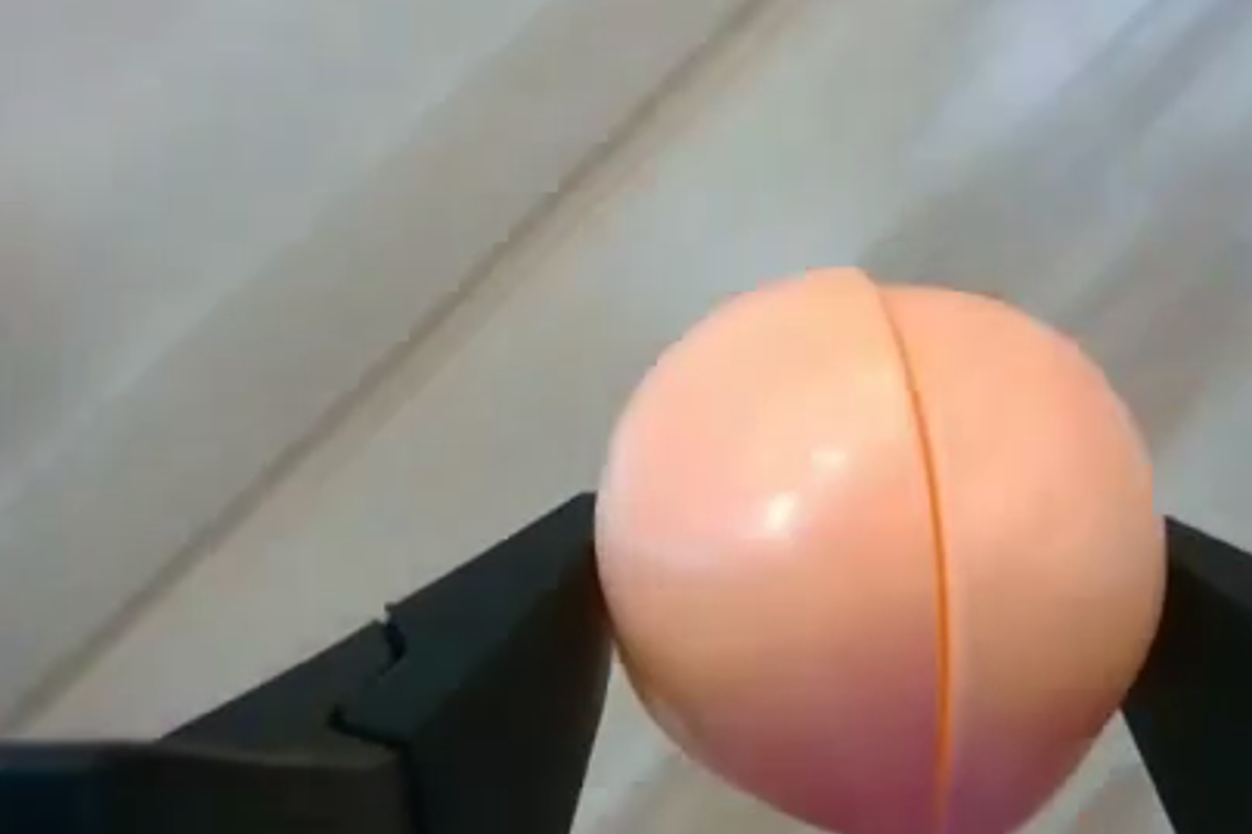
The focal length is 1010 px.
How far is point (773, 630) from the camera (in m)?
0.076
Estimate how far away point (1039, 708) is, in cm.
7.7
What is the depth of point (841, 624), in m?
0.075
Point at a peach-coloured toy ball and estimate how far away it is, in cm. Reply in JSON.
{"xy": [819, 510], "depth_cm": 7.6}
